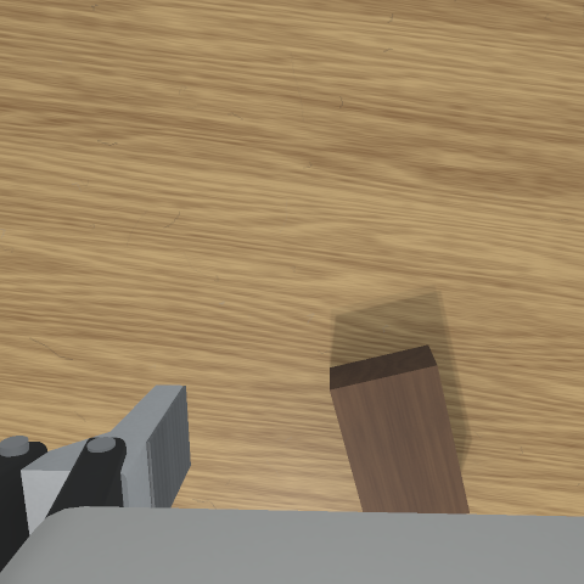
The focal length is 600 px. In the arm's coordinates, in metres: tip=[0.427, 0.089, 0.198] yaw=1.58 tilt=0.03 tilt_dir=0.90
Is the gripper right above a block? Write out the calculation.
Block: at (398, 433)
Spot straight below the gripper: (361, 287)
Error right in the picture ≈ 0.014 m
Error up in the picture ≈ -0.055 m
Picture right, in the arm's axes = (cos(yaw), sin(yaw)) = (cos(1.58), sin(1.58)) = (-0.009, 1.000)
Picture up, in the arm's axes = (-sin(yaw), cos(yaw)) = (-1.000, -0.009)
Move = error right × picture right + error up × picture up = 0.014 × (-0.009, 1.000) + (-0.055) × (-1.000, -0.009) = (0.055, 0.014) m
Target = tip + move = (0.427, 0.089) + (0.055, 0.014) = (0.482, 0.103) m
Length of the move = √(0.055² + 0.014²) = 0.057 m
Lined up (within 0.02 m)? 0.057 ≥ 0.02, so no
